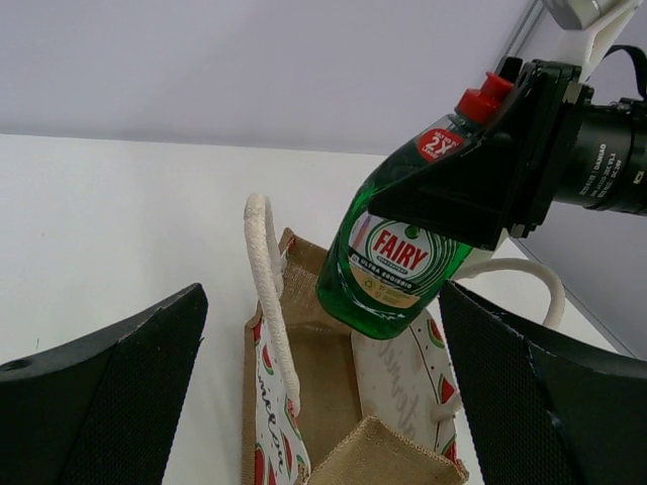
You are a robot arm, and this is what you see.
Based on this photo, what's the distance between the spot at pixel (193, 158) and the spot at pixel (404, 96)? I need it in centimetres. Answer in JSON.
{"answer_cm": 45.6}
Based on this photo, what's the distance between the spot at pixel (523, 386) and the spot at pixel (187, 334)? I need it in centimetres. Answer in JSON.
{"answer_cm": 10.1}
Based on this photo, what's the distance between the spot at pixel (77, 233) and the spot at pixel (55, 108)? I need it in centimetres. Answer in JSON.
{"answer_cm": 23.8}
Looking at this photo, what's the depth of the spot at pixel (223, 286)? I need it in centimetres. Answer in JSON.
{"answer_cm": 48.1}
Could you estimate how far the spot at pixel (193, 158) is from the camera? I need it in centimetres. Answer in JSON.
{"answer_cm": 65.7}
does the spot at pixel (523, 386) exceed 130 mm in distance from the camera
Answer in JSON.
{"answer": false}
